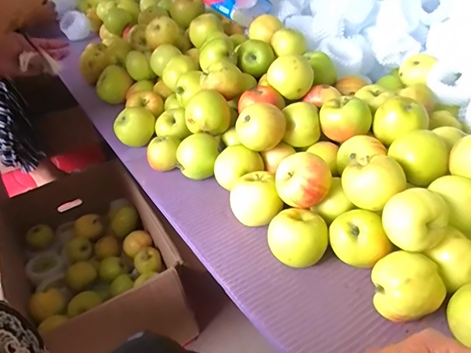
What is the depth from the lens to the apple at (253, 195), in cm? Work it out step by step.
Opposite edges: (256, 171), (256, 227)
Physical span parallel to the image plane ≈ 7.0 cm
Span in pixels = 227 - 171 = 56 px
Focal length ≈ 380 px
Distance from the camera = focal length × physical span / span in pixels = 380 × 7.0 / 56 = 47.5 cm
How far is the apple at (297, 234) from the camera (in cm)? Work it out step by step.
Opposite edges: (267, 239), (328, 239)
Physical span parallel to the image plane ≈ 7.0 cm
Span in pixels = 328 - 267 = 61 px
Distance from the camera = focal length × physical span / span in pixels = 380 × 7.0 / 61 = 43.6 cm
